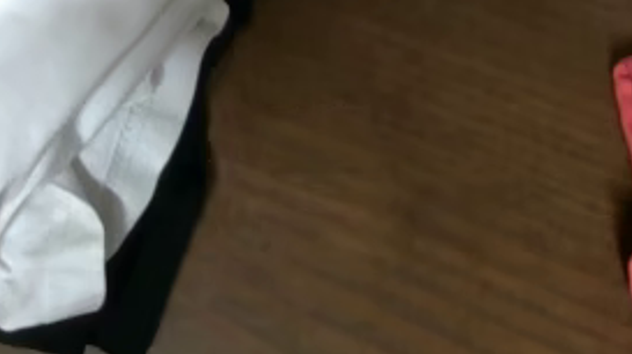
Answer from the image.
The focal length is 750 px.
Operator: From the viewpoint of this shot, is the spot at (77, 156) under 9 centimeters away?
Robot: no
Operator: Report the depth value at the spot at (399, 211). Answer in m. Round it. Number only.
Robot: 0.30
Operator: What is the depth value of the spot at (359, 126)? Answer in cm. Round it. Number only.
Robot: 31
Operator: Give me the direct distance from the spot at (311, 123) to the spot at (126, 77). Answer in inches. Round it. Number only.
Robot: 4
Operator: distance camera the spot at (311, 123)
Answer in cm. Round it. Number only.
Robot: 30
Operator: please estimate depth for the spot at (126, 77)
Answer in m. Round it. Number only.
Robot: 0.23
